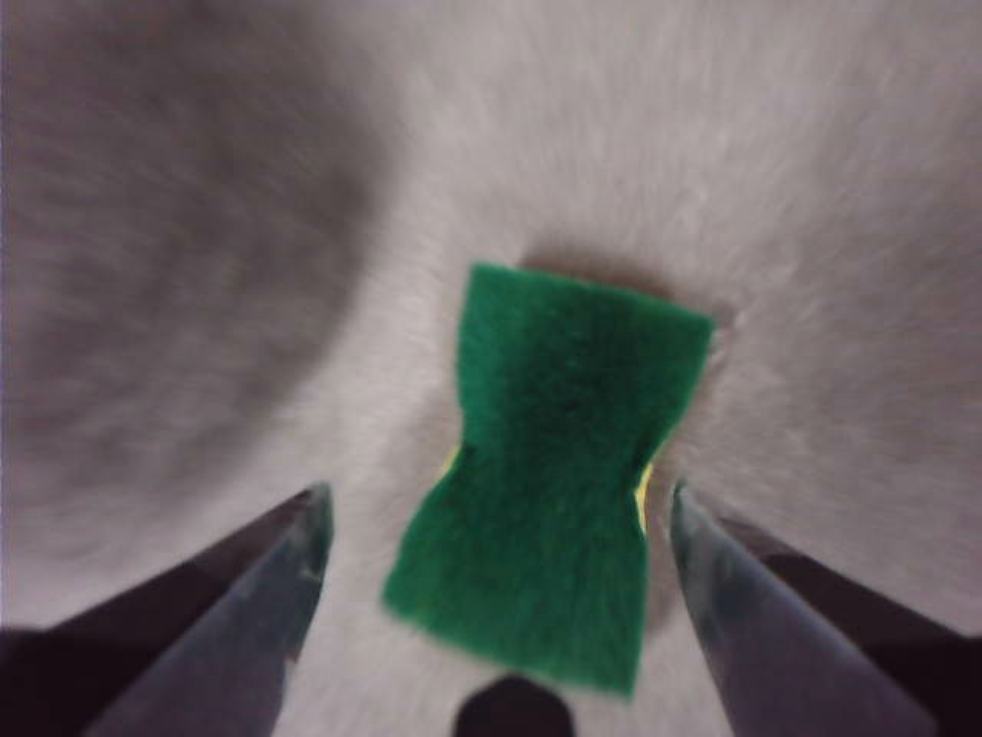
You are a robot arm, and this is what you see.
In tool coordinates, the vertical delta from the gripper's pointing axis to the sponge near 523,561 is 4.1 cm down.
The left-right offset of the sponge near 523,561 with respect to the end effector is 0.6 cm right.
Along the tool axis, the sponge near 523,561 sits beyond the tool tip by 3.5 cm.
